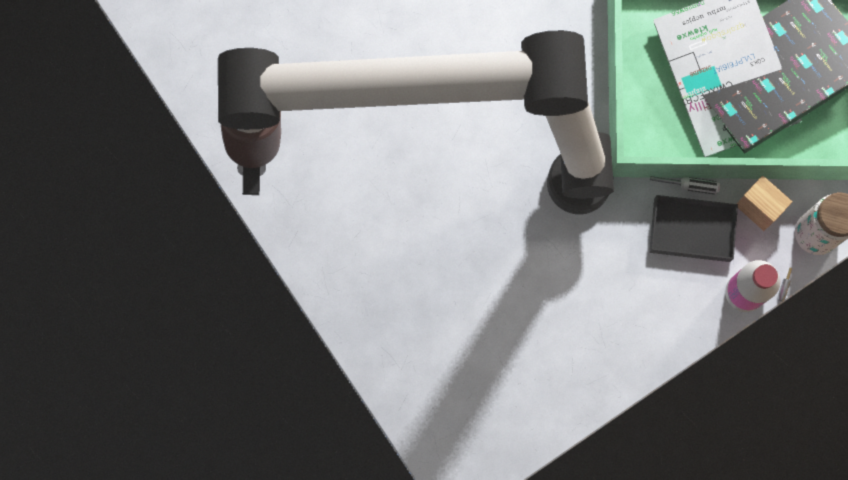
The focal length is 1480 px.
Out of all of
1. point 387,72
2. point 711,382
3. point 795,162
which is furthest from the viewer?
point 711,382

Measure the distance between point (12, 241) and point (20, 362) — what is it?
0.727ft

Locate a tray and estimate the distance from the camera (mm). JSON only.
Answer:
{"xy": [693, 228], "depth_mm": 2028}

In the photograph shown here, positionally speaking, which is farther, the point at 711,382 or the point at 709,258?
the point at 711,382

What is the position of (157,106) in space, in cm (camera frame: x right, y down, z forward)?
(-49.2, -24.7, 272.7)

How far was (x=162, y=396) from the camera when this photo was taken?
8.582ft

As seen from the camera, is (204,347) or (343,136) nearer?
(343,136)

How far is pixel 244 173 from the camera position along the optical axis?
1778 mm

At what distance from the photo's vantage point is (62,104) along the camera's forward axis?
2726 mm

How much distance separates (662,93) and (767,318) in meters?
0.73

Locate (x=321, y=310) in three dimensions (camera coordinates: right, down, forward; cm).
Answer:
(-13.9, 9.6, 200.5)

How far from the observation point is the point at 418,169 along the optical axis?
2047 mm

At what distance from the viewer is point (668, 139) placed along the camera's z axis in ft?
6.74

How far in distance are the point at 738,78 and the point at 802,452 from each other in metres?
0.86

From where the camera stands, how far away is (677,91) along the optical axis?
6.788 feet

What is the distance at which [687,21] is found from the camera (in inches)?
80.58

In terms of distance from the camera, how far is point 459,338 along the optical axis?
1998 mm

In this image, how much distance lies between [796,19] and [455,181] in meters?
0.52

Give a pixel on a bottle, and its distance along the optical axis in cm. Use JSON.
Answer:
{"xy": [752, 286], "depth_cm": 191.0}
